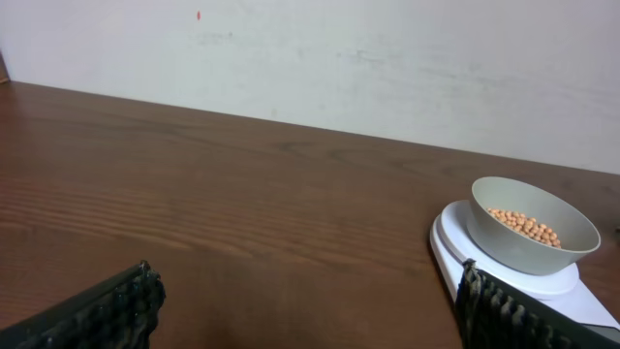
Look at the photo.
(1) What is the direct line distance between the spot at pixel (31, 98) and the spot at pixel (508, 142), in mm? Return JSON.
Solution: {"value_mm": 866}
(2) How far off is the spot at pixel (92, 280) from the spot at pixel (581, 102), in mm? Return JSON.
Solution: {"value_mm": 807}
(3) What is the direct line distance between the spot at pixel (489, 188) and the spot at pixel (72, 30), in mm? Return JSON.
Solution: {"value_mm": 684}
